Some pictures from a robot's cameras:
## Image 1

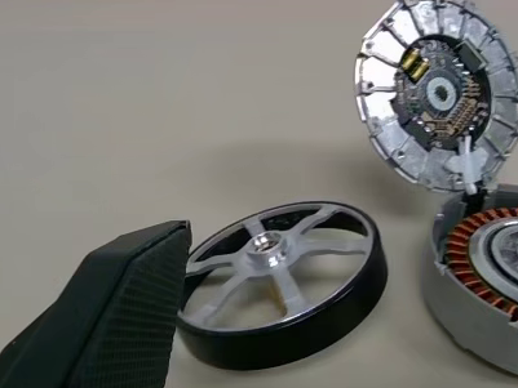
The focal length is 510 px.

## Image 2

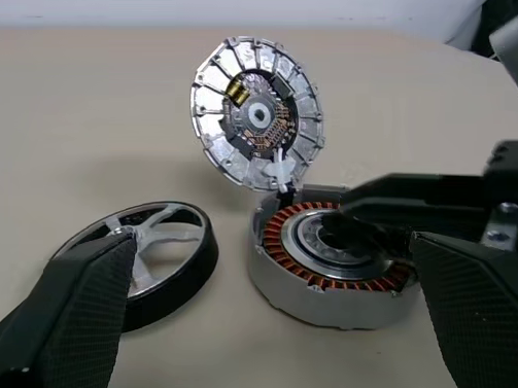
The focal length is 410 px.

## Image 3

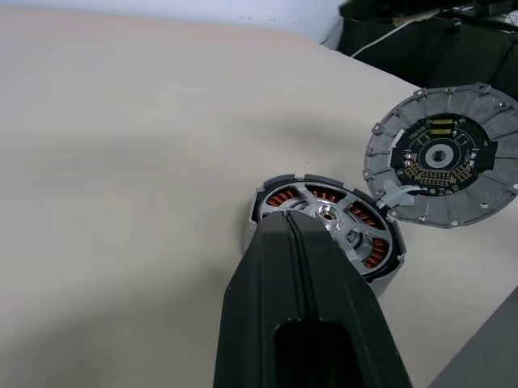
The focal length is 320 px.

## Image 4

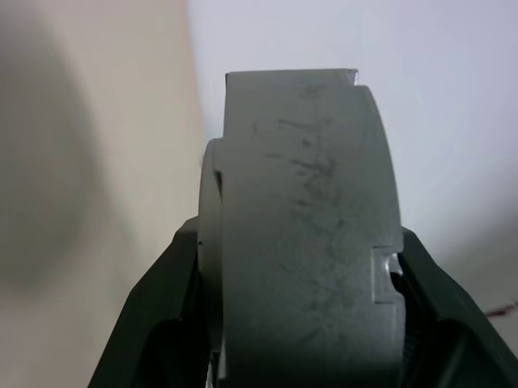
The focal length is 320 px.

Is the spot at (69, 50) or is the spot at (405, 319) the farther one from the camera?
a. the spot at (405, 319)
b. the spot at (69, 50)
b
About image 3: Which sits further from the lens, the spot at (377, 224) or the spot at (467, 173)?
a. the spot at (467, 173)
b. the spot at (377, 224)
b
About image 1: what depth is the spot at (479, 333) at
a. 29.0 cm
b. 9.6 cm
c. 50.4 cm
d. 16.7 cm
d
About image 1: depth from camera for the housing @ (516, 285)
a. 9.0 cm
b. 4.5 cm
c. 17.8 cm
c
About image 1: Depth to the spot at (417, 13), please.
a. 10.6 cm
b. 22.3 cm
b
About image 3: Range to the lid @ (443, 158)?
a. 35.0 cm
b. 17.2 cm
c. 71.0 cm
b
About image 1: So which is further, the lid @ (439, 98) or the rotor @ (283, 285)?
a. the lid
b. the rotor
a
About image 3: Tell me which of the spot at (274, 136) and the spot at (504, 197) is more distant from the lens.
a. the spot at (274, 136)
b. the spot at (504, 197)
a
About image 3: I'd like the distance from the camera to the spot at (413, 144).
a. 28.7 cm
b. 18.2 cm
b
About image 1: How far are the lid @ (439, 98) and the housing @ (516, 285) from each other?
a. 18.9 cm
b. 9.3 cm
b
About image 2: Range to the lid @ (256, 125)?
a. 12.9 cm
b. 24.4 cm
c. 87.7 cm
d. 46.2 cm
b
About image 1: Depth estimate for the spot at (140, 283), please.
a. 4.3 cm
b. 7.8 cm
b
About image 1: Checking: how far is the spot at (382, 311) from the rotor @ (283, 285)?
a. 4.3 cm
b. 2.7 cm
a
